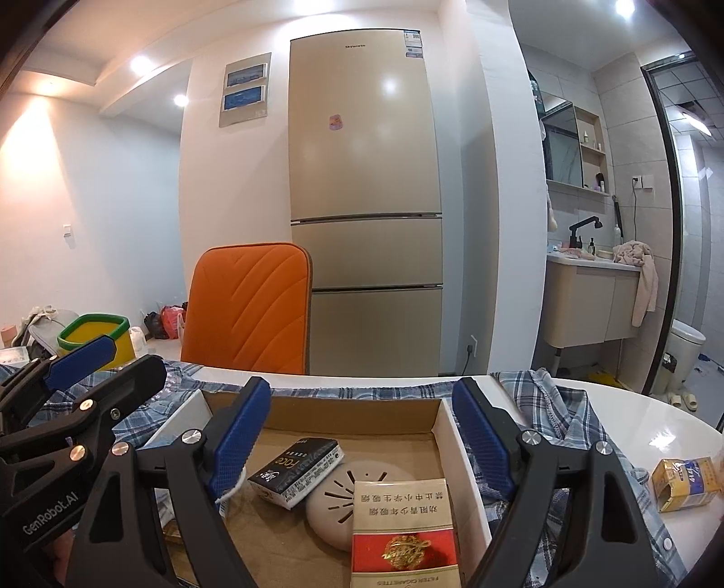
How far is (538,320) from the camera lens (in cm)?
103.2

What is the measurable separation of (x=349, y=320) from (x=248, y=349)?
1.871 ft

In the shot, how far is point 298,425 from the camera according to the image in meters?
0.242

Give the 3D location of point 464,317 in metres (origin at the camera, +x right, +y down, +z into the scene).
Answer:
(0.563, 0.068, 1.458)

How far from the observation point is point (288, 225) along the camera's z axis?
55.26 inches

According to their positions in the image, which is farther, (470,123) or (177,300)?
(177,300)

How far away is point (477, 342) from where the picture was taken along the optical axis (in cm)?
124.6

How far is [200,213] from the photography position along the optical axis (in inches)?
55.58

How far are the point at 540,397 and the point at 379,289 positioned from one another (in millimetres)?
739

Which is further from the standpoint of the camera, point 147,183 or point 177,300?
point 177,300

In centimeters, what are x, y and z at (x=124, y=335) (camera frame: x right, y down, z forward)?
(-35.4, 4.5, 30.0)

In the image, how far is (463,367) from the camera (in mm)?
1441

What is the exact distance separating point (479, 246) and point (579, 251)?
683 millimetres

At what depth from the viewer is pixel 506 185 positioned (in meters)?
0.901

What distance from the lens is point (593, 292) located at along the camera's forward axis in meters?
0.967

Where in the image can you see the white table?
(634, 407)

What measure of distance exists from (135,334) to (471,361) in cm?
273.3
